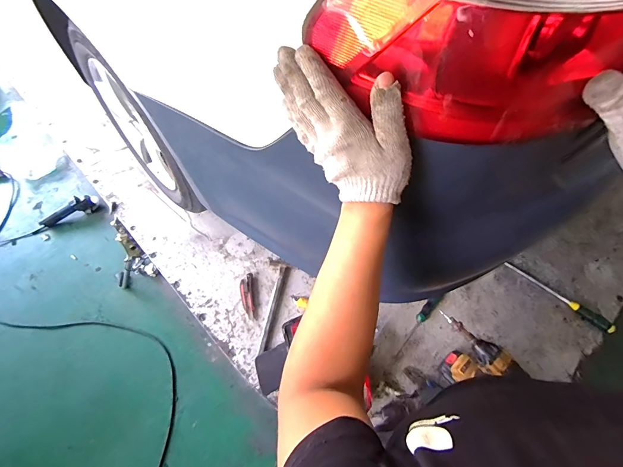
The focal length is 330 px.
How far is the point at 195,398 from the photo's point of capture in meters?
1.405

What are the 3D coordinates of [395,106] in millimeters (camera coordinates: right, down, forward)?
(77, -118, 307)

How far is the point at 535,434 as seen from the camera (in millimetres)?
230

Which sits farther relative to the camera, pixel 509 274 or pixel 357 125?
pixel 509 274

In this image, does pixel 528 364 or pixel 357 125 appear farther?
pixel 528 364

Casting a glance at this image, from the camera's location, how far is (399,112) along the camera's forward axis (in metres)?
0.310

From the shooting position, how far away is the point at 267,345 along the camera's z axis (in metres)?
0.990

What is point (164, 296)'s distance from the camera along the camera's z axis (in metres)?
1.618

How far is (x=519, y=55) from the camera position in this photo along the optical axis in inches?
10.78

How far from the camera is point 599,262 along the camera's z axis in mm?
1144

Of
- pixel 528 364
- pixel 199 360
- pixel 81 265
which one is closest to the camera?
pixel 528 364

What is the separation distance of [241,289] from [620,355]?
1.630 m

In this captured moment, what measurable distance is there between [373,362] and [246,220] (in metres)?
0.603

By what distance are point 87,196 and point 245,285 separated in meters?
1.371

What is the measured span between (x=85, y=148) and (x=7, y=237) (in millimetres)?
906

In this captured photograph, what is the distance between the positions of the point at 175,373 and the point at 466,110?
154.3 centimetres

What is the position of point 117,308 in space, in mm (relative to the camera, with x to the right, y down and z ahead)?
(-936, 363, 1594)

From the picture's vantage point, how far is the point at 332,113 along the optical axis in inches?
13.33

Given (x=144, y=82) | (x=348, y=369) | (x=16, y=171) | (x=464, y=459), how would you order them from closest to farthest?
1. (x=464, y=459)
2. (x=348, y=369)
3. (x=144, y=82)
4. (x=16, y=171)

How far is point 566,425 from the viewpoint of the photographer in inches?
9.40

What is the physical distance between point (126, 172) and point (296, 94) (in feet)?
4.026

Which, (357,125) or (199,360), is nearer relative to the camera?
(357,125)

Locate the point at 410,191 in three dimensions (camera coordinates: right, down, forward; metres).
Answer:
(0.120, -0.051, 0.401)
